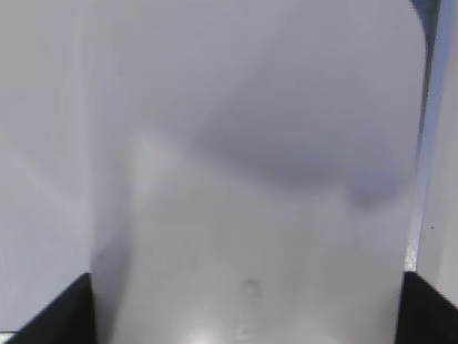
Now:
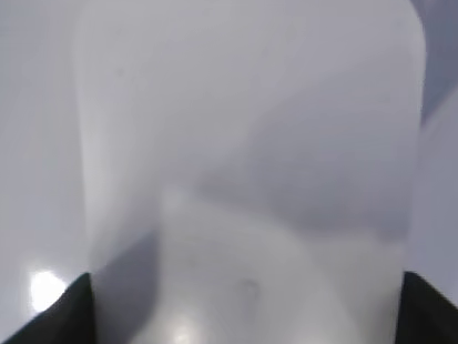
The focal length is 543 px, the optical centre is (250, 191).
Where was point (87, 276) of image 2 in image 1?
on the gripper
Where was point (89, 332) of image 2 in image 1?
on the gripper
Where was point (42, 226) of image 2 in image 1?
out of view
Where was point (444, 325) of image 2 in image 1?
on the gripper
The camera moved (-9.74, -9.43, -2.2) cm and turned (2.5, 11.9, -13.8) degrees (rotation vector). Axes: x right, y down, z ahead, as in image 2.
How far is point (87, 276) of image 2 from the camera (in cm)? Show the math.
In image 1: it moves with the camera, so can't triangulate
Estimated depth ≈ 11.2 cm
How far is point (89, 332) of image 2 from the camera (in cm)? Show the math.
In image 1: it moves with the camera, so can't triangulate
Estimated depth ≈ 10.1 cm
